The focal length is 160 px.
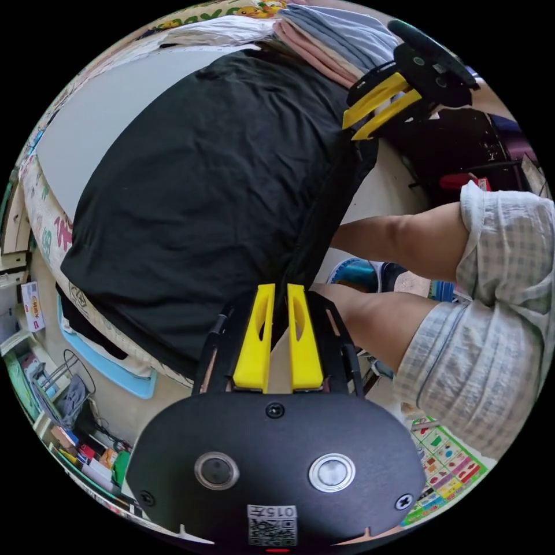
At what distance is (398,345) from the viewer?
185 mm

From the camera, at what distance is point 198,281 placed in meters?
0.153

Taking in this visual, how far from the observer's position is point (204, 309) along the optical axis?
0.157 m

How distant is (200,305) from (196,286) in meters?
0.020

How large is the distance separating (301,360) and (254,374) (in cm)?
2.2

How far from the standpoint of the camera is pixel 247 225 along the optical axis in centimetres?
16.1

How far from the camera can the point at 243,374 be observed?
0.062m

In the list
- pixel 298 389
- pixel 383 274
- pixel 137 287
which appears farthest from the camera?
pixel 383 274

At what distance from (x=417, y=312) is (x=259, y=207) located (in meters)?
0.255

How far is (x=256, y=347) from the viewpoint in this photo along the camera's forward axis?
74mm

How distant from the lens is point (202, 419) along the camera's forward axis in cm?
4.0

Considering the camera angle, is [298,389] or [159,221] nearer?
[298,389]

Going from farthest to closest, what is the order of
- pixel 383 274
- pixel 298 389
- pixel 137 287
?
pixel 383 274
pixel 137 287
pixel 298 389

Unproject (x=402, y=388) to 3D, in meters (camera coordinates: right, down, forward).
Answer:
(0.165, 0.141, 0.153)

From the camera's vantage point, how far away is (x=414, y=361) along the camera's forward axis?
146 mm

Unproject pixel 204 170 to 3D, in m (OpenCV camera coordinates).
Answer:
(-0.083, -0.123, 0.140)

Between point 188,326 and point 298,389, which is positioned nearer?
point 298,389

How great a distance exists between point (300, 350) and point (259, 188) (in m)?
0.164

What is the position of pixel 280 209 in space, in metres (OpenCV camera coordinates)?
(0.000, -0.081, 0.167)

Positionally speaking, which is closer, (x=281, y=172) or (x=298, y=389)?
(x=298, y=389)

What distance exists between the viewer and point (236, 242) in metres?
0.161

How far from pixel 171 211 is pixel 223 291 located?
10.6 cm

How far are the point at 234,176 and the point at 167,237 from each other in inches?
3.86
